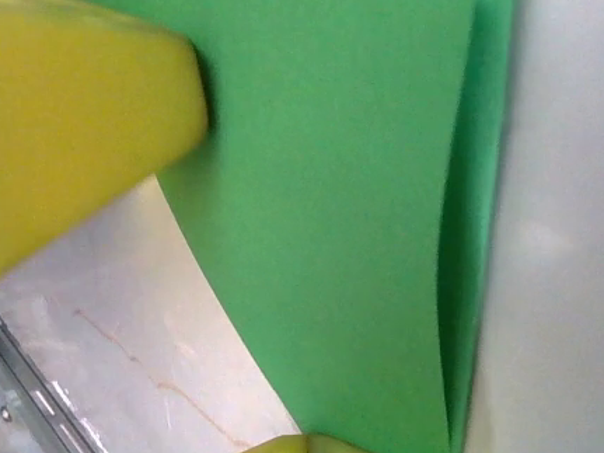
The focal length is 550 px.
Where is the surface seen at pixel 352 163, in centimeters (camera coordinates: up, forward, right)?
(0.7, 6.7, 0.6)

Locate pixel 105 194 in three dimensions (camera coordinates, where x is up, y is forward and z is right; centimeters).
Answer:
(0.4, 7.2, -2.5)

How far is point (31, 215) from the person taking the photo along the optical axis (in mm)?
66

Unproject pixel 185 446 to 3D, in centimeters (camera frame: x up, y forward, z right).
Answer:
(-5.5, 13.4, -2.9)

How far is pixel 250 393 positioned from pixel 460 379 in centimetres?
4.9

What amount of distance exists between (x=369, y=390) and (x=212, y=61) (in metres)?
0.05

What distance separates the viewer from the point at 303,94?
0.227 feet

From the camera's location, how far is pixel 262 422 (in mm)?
103

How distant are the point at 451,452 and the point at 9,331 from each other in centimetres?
23.9

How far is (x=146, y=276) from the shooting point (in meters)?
0.12

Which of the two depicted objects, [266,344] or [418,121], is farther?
[266,344]

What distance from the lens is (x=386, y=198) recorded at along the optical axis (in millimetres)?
64

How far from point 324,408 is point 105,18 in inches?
2.51

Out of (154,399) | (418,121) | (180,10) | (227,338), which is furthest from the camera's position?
(154,399)

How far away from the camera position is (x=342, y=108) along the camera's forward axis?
0.07 meters

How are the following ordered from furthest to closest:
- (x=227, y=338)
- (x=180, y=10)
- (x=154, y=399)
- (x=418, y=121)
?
(x=154, y=399) → (x=227, y=338) → (x=180, y=10) → (x=418, y=121)

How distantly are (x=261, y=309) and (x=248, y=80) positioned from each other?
0.04 meters

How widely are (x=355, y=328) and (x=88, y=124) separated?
0.04m

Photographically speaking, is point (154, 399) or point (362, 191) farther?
point (154, 399)

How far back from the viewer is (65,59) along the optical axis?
65 mm

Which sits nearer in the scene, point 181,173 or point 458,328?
point 458,328

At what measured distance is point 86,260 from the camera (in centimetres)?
14.6

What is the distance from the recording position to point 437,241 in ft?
0.20
